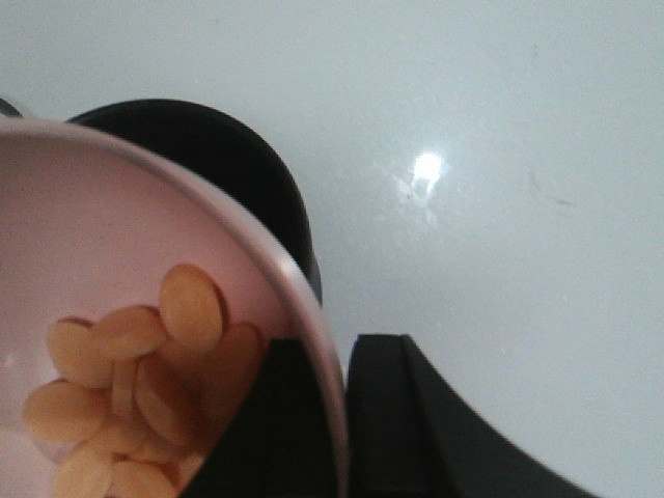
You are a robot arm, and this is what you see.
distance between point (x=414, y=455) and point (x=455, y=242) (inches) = 9.3
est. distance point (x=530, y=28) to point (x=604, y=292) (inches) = 7.3
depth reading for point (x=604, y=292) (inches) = 11.3
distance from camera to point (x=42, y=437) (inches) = 5.9
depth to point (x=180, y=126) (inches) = 10.8
